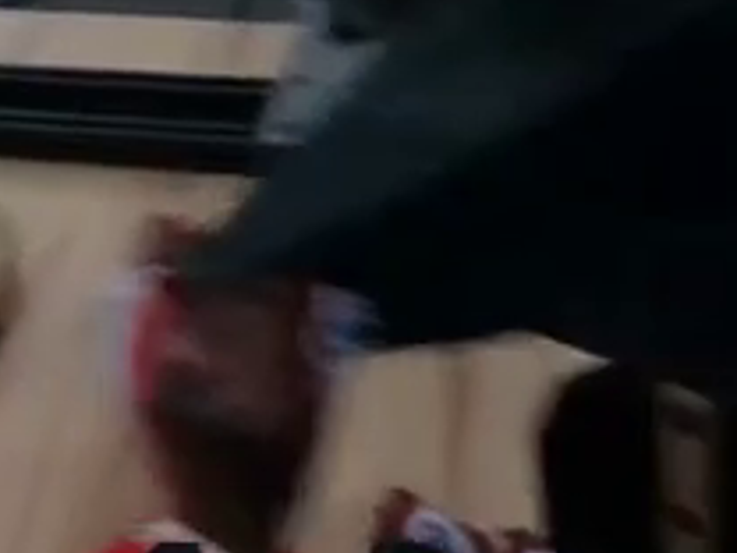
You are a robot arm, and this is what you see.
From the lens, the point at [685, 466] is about 192 millimetres away.
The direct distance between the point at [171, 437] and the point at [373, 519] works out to 337 millimetres.
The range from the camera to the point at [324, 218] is 129 millimetres.
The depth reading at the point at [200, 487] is 124 millimetres.
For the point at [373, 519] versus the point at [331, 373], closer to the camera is the point at [331, 373].
